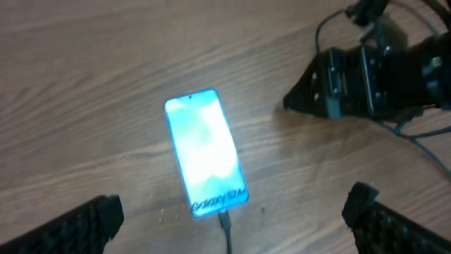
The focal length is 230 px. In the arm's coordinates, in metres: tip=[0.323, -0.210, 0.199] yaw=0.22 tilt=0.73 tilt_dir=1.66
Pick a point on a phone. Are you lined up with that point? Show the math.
Phone: at (213, 180)
Where the gripper would land, going straight down: (206, 196)
Error right in the image ≈ 0.008 m
Error up in the image ≈ 0.020 m
Image right, in the arm's axes = (cos(yaw), sin(yaw)) = (cos(0.22), sin(0.22)) = (0.976, 0.218)
Image up, in the arm's axes = (-sin(yaw), cos(yaw)) = (-0.218, 0.976)
Move = error right × image right + error up × image up = 0.008 × (0.976, 0.218) + 0.020 × (-0.218, 0.976) = (0.003, 0.021) m
New position = tip + move = (0.323, -0.210) + (0.003, 0.021) = (0.326, -0.189) m
Length of the move = √(0.003² + 0.021²) = 0.021 m
Lined up (within 0.02 m)? 0.021 ≥ 0.02, so no
